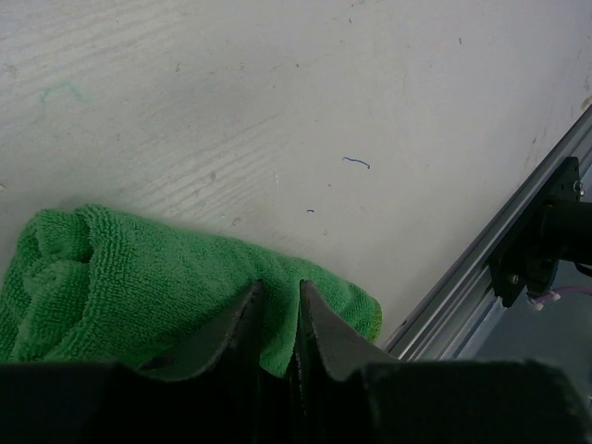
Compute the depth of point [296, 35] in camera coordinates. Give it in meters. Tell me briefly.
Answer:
From the viewpoint of this photo, point [296, 35] is 0.178 meters away.
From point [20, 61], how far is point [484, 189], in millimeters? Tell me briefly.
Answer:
The vector from point [20, 61] to point [484, 189] has a length of 325 millimeters.
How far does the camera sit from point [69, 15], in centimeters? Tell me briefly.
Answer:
The camera sees point [69, 15] at a depth of 12.3 centimeters.
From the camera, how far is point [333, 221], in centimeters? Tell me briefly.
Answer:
Point [333, 221] lies at roughly 21.3 centimeters from the camera.
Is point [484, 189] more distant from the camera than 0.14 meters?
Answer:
yes
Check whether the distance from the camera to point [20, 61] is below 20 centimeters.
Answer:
yes
